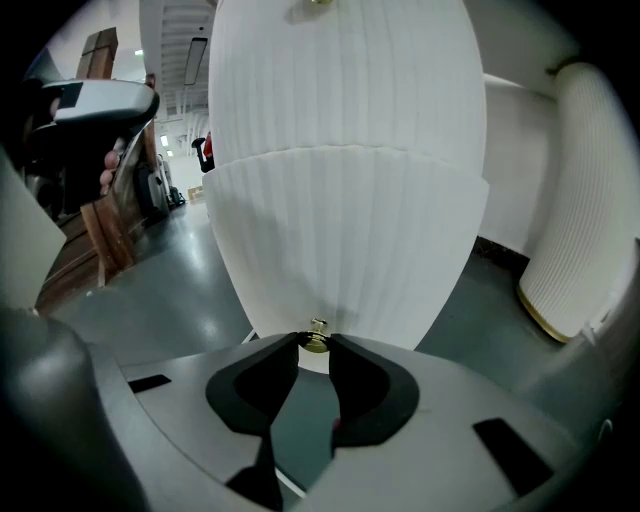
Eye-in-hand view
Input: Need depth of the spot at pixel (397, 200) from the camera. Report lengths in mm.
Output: Around 74 millimetres.
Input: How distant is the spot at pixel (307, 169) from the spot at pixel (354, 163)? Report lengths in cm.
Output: Straight line: 2.5 centimetres.
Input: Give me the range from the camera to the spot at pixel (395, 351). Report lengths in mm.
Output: Close to 72 millimetres.
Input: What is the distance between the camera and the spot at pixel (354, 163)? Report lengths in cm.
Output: That's 6.9 centimetres.
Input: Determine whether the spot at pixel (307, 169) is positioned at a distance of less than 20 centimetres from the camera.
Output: yes
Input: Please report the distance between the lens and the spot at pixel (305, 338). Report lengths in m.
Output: Close to 0.101 metres.
